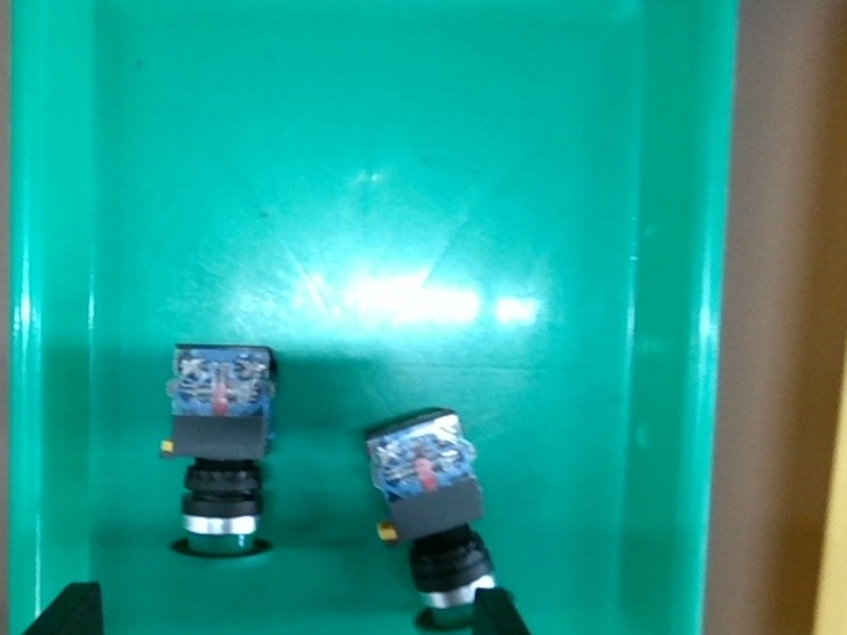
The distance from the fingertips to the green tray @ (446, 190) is 16.2 centimeters.
